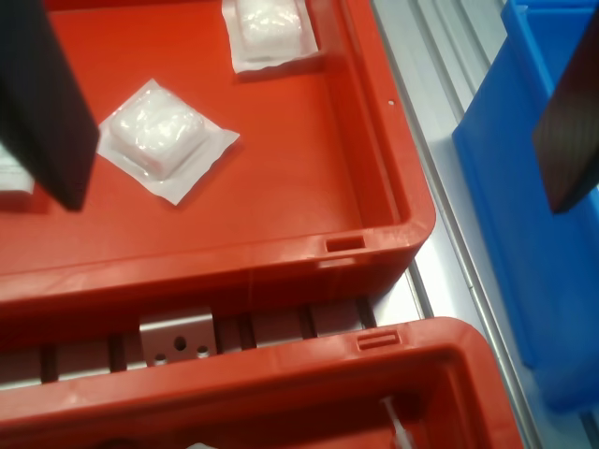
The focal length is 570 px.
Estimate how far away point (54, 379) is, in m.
0.343
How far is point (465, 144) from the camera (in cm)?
43.2
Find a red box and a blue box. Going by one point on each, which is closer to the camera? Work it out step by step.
Red box: at (309, 393), depth ~ 31.0 cm
Blue box: at (544, 253), depth ~ 34.2 cm
Depths: 31.0 < 34.2
Answer: red box
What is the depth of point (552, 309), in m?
0.339
